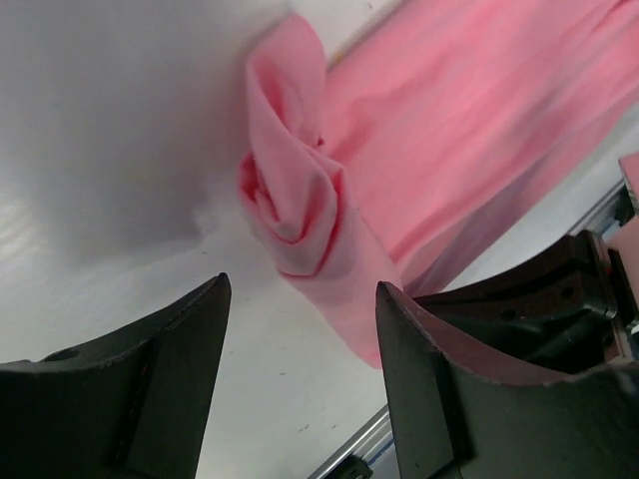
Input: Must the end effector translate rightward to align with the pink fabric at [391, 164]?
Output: yep
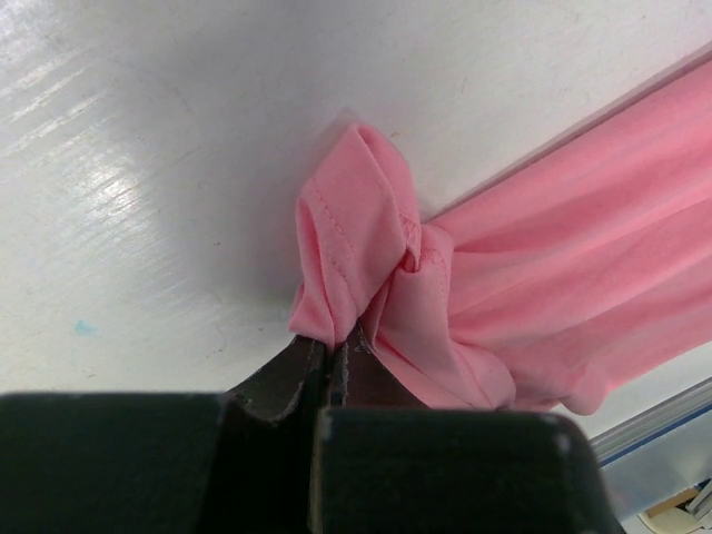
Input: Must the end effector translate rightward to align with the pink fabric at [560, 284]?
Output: yep
